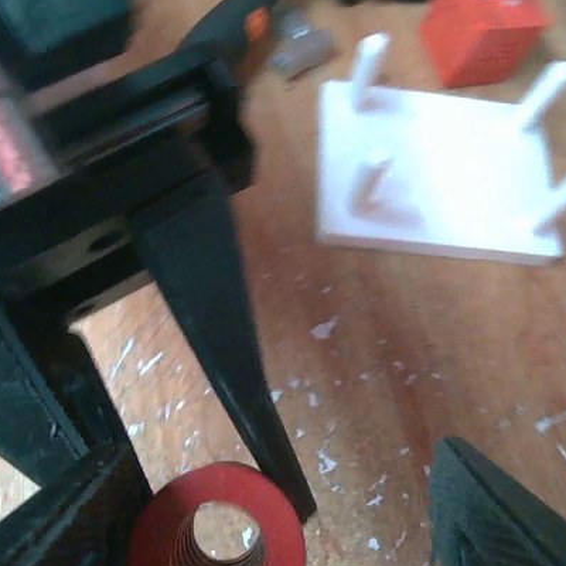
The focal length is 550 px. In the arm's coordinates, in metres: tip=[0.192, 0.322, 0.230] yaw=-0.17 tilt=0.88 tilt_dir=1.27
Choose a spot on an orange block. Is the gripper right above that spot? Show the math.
Orange block: pixel (484, 23)
Where the gripper would land: (280, 468)
Error right in the image ≈ 0.155 m
Error up in the image ≈ 0.289 m
Image right, in the arm's axes = (cos(yaw), sin(yaw)) = (cos(-0.17), sin(-0.17)) = (0.986, -0.169)
Image up, in the arm's axes = (-sin(yaw), cos(yaw)) = (0.169, 0.986)
Move = error right * image right + error up * image up = 0.155 * (0.986, -0.169) + 0.289 * (0.169, 0.986) = (0.202, 0.259) m
Goal = tip + move = (0.192, 0.322) + (0.202, 0.259) = (0.394, 0.581) m
Distance to move = sqrt(0.202^2 + 0.259^2) = 0.328 m
Lined up (within 0.02 m)? 0.328 >= 0.02, so no
